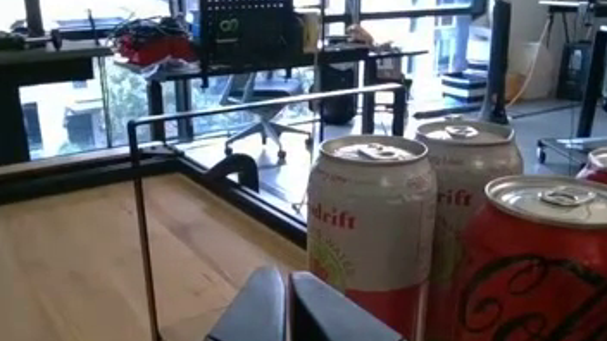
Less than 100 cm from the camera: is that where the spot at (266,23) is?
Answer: No
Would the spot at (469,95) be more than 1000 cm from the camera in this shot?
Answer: No
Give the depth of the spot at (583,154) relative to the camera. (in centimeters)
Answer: Approximately 350.5 cm
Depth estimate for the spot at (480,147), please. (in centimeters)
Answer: Approximately 30.6 cm
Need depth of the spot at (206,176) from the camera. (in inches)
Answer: Approximately 29.1 in
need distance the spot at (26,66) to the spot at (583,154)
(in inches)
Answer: Approximately 129.5 in
